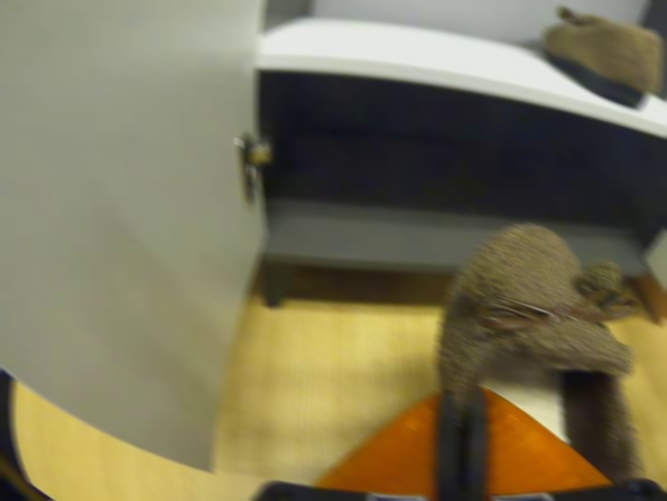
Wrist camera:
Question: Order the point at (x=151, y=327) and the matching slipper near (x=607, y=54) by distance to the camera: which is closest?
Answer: The point at (x=151, y=327)

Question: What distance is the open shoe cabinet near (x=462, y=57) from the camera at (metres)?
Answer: Around 0.275 m

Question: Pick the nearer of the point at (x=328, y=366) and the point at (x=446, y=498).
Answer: The point at (x=446, y=498)

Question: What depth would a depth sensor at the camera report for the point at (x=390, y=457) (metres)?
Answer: Around 0.093 m

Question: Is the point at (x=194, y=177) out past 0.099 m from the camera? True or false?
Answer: True

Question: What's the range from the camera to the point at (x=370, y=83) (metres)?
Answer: Around 0.507 m

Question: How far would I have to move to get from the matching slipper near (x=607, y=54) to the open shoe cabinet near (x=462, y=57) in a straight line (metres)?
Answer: Around 0.134 m

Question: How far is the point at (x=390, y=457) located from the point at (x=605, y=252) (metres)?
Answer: Around 0.428 m

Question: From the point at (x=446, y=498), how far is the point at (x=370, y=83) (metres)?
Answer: Around 0.561 m

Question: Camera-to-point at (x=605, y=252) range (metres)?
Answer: Around 0.370 m

